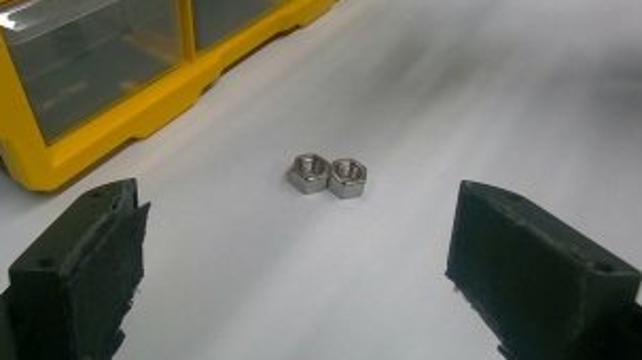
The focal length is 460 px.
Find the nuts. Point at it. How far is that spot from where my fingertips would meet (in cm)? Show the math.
Where the fingertips would meet: at (295, 210), depth: about 11.4 cm
Nuts: at (321, 174), depth: about 26.2 cm
Ahead = object depth - fingertip depth = 26.2 - 11.4 = 14.8 cm
Right of the fingertips: about 2.7 cm
Down from the fingertips: about -1.1 cm
Straight-line distance = sqrt(ahead^2 + right^2 + down^2) = sqrt(14.8^2 + 2.7^2 + (-1.1)^2) = 15.1 cm
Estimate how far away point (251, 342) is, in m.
0.205
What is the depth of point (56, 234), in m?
0.076
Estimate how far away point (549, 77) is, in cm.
35.8
